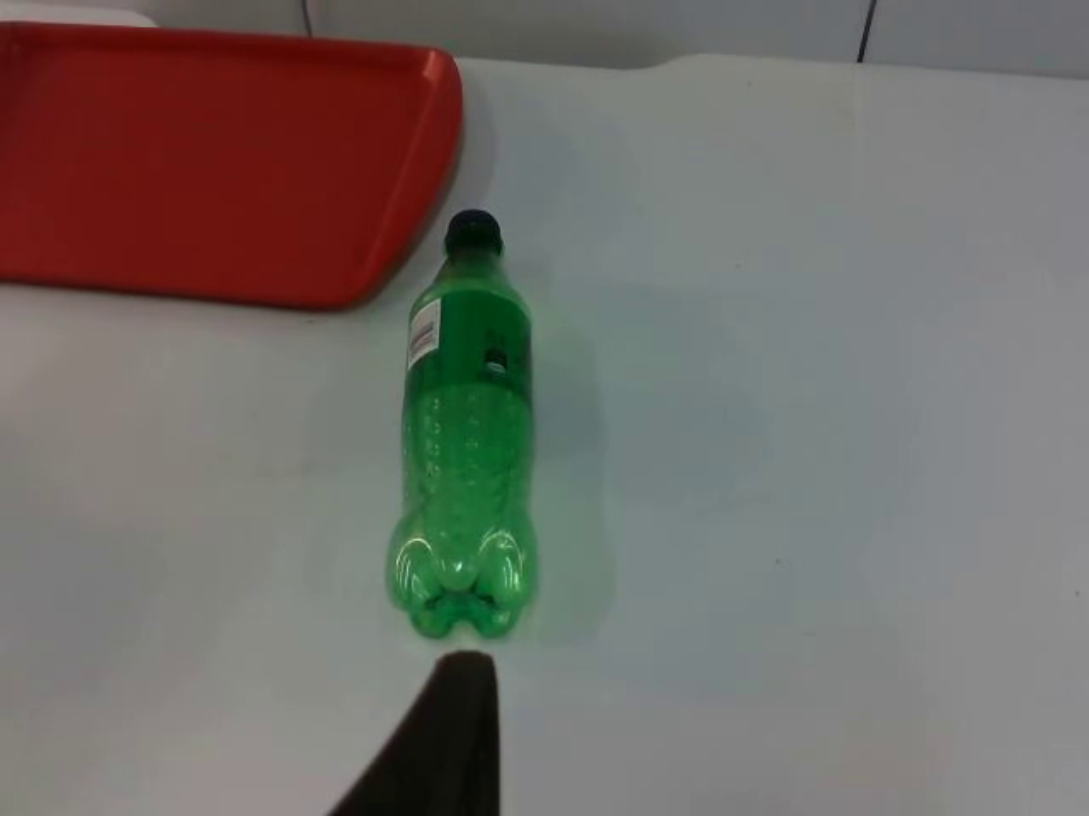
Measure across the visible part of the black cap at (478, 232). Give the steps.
Actual size ≈ 2.7 cm
Endpoints: (448, 232), (499, 232)
Size in the image = 499 − 448 = 51 px
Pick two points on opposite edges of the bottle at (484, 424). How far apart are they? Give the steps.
Actual size ≈ 5.7 cm
Endpoints: (402, 424), (531, 424)
Size in the image = 531 − 402 = 129 px
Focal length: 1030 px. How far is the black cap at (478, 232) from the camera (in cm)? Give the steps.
Distance = focal length × actual size / size in the image = 1030 × 2.7 / 51 = 54.5 cm
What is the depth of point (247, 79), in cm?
70.9
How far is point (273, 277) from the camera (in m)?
0.580
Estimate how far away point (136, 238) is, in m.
0.603
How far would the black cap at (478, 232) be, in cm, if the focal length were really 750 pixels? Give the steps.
Distance = focal length × actual size / size in the image = 750 × 2.7 / 51 = 39.7 cm
